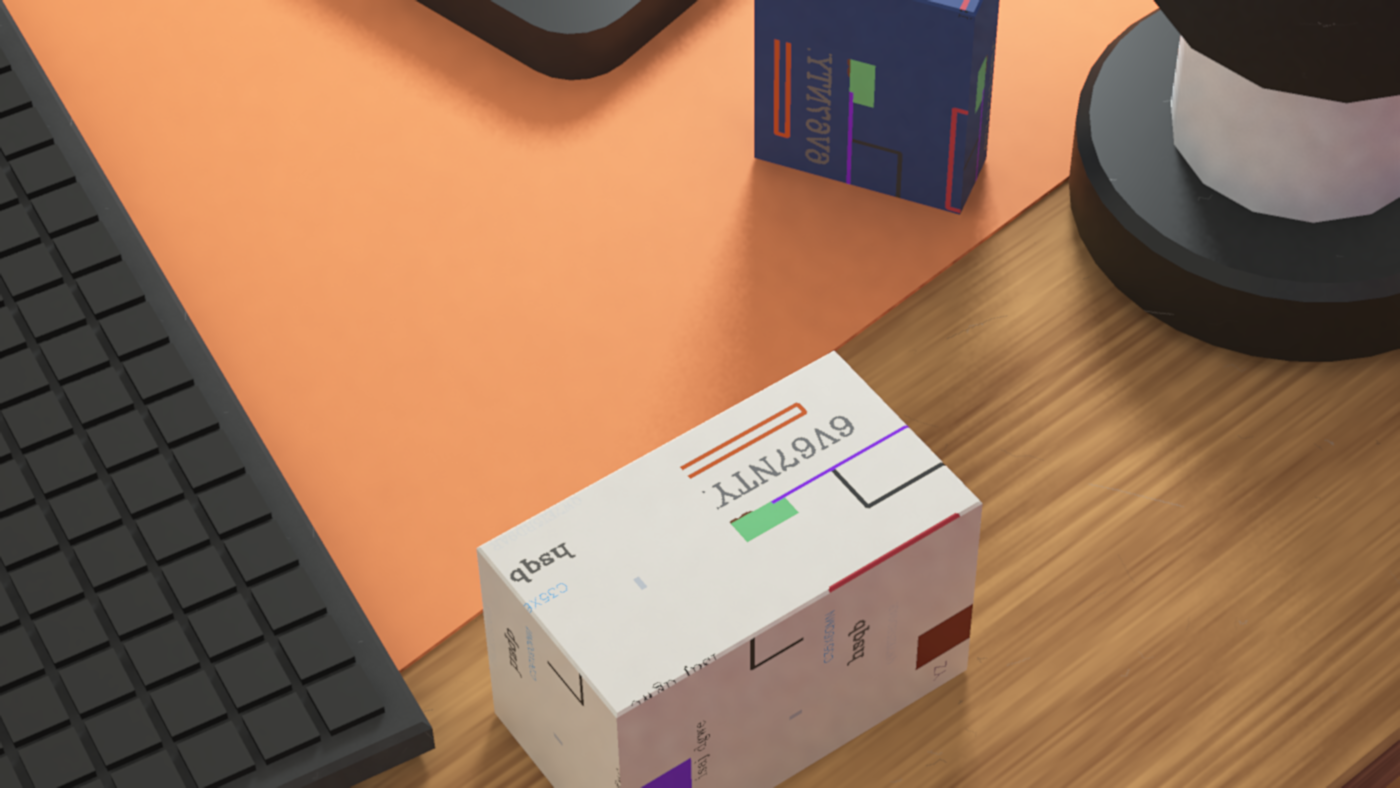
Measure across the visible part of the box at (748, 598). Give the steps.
Physical size ~ 14.2 cm
Opposite edges: (510, 730), (960, 482)
Size in pixels = sqrt((960 - 510)**2 + (730 - 482)**2) = 514 px
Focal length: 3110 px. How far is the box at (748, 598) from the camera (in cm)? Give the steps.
Distance from the camera = focal length * physical size / size in pixels = 3110 * 14.2 / 514 = 85.9 cm
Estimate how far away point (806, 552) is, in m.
0.799
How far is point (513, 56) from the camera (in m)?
1.025
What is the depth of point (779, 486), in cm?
81.3
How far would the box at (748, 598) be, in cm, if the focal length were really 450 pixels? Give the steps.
Distance from the camera = focal length * physical size / size in pixels = 450 * 14.2 / 514 = 12.4 cm
